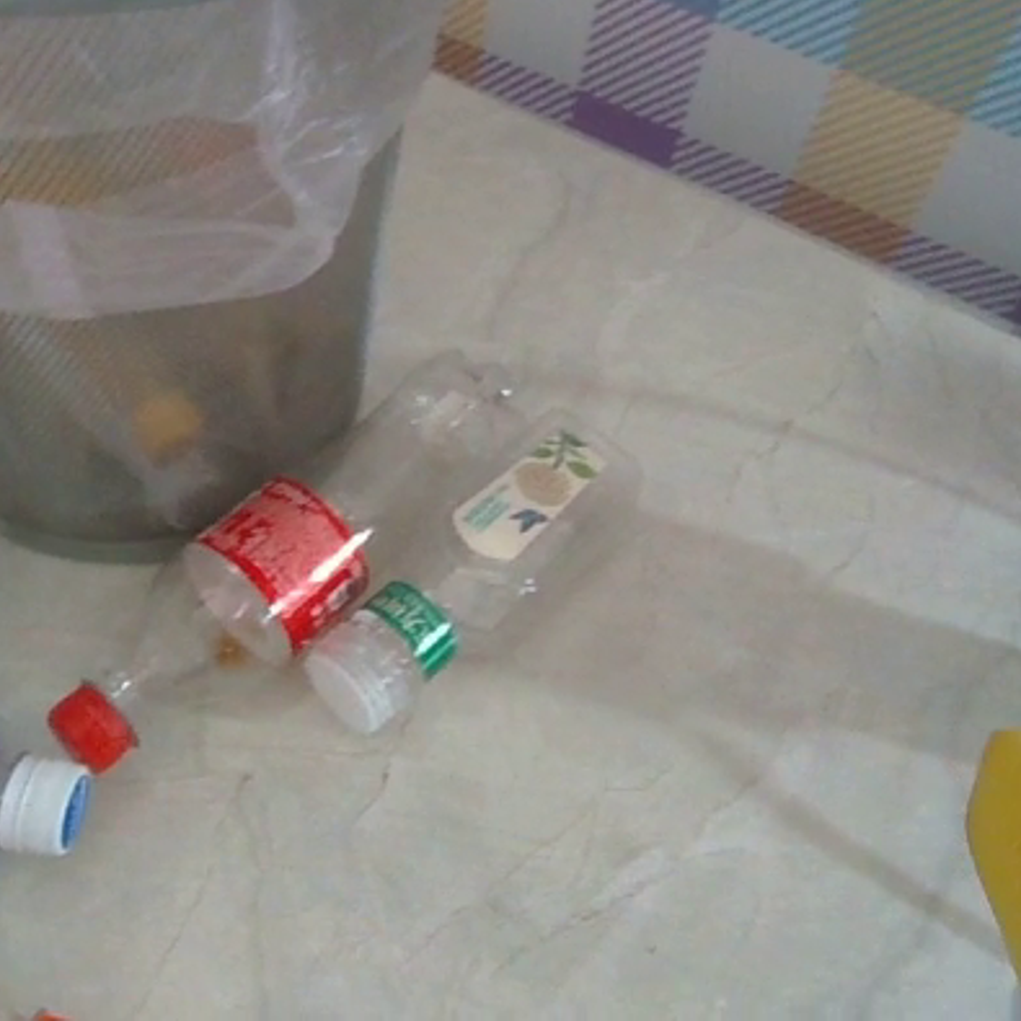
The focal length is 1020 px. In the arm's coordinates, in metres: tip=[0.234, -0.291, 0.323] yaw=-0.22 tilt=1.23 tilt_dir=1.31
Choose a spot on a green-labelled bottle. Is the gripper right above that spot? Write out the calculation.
Green-labelled bottle: at (471, 546)
Where the gripper would land: below the picture
Offset right in the picture ~ 0.032 m
Offset up in the picture ~ 0.205 m
Picture right, in the arm's axes = (cos(yaw), sin(yaw)) = (cos(-0.22), sin(-0.22)) = (0.976, -0.218)
Picture up, in the arm's axes = (-sin(yaw), cos(yaw)) = (0.218, 0.976)
Move = offset right * picture right + offset up * picture up = 0.032 * (0.976, -0.218) + 0.205 * (0.218, 0.976) = (0.076, 0.193) m
Goal = tip + move = (0.234, -0.291) + (0.076, 0.193) = (0.310, -0.098) m
Length of the move = sqrt(0.076**2 + 0.193**2) = 0.207 m
Lined up (within 0.02 m)? 0.207 >= 0.02, so no
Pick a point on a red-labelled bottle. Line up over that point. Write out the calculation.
Red-labelled bottle: at (270, 559)
Where the gripper would land: below the picture
Offset right in the picture ~ -0.047 m
Offset up in the picture ~ 0.191 m
Picture right, in the arm's axes = (cos(yaw), sin(yaw)) = (cos(-0.22), sin(-0.22)) = (0.976, -0.218)
Picture up, in the arm's axes = (-sin(yaw), cos(yaw)) = (0.218, 0.976)
Move = offset right * picture right + offset up * picture up = -0.047 * (0.976, -0.218) + 0.191 * (0.218, 0.976) = (-0.004, 0.197) m
Goal = tip + move = (0.234, -0.291) + (-0.004, 0.197) = (0.230, -0.094) m
Length of the move = sqrt((-0.004)**2 + 0.197**2) = 0.197 m
Lined up before the move (within 0.02 m)? 0.197 >= 0.02, so no
